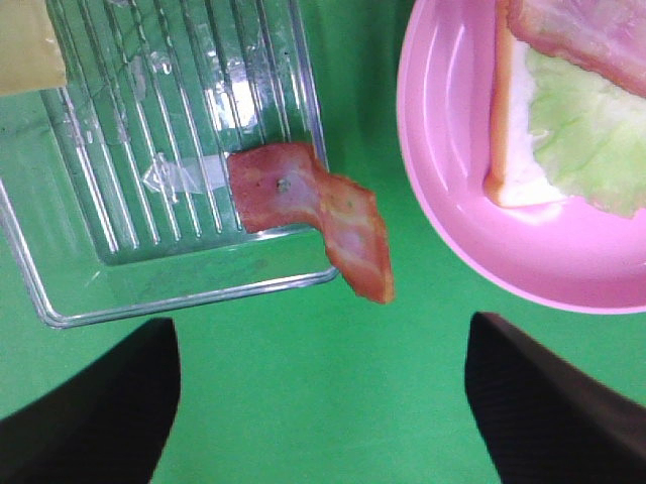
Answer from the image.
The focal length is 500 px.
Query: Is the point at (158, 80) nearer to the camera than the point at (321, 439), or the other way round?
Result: Closer: the point at (158, 80)
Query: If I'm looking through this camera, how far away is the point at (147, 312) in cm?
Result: That's 21.7 centimetres.
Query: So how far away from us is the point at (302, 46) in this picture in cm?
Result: About 22.7 centimetres.
